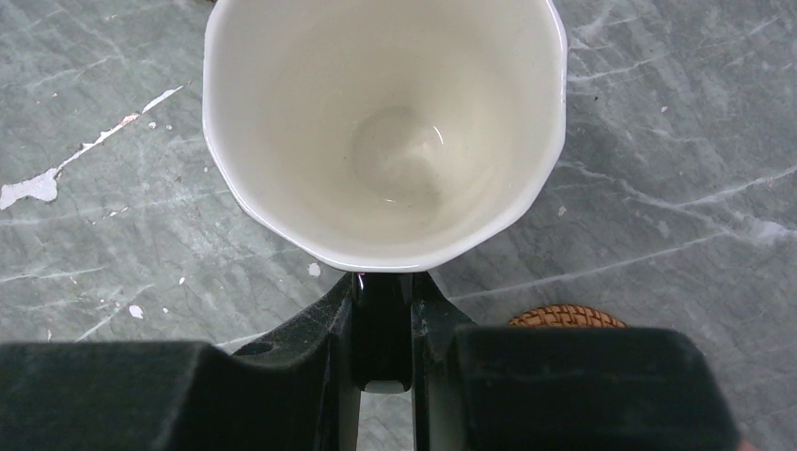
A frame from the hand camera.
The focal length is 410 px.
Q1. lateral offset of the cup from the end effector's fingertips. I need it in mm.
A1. Left by 3 millimeters

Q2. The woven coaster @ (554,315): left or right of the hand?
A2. Right

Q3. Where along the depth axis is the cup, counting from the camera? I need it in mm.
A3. 153 millimeters

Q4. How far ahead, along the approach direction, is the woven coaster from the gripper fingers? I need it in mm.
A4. 16 millimeters

